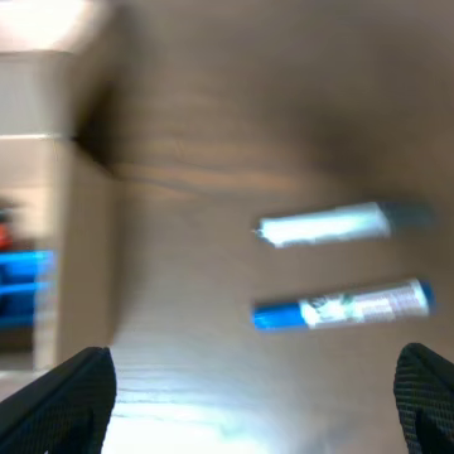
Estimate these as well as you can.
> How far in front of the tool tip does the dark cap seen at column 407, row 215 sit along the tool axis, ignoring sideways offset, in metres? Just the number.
0.235
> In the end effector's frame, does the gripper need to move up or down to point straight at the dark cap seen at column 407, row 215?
down
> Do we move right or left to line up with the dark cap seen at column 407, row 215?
right
